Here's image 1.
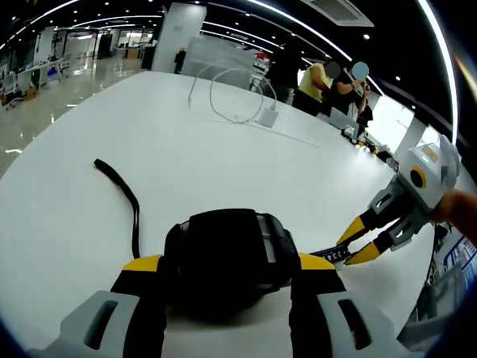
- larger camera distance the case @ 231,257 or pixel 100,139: Pixel 100,139
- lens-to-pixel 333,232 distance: 9.4 inches
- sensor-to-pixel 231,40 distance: 183.5 inches
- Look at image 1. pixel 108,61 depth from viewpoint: 125.2 inches
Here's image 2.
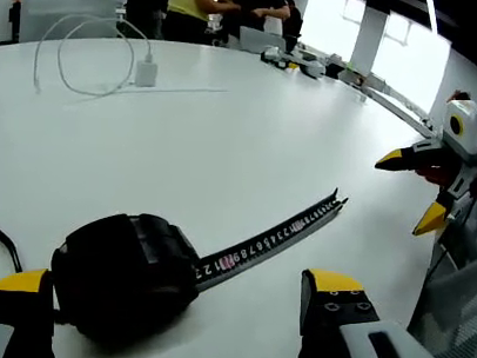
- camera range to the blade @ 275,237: 9.8 inches
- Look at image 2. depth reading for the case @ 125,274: 3.8 inches
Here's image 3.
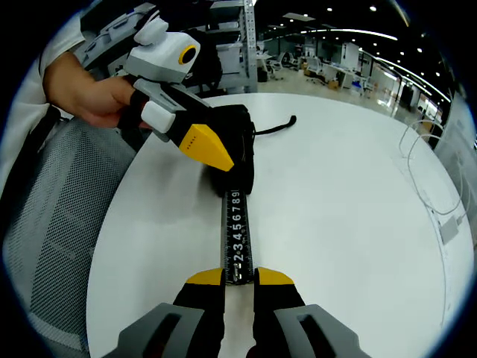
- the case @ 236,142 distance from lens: 6.1 inches
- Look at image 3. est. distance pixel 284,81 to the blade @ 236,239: 149.4 inches
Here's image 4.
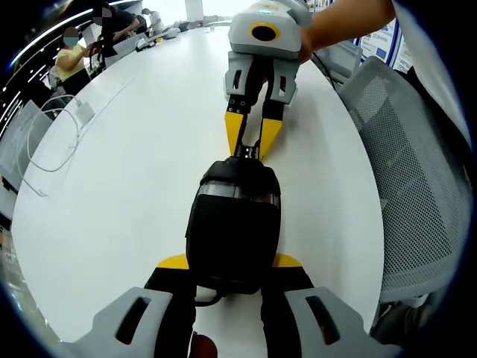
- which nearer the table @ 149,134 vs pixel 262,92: The table @ 149,134
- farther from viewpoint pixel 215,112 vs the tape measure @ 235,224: Pixel 215,112
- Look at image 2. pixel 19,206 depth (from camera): 6.7 inches
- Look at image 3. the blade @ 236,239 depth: 4.9 inches
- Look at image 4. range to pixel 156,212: 6.1 inches
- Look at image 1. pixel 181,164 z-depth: 9.6 inches
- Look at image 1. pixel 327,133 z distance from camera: 33.3 inches
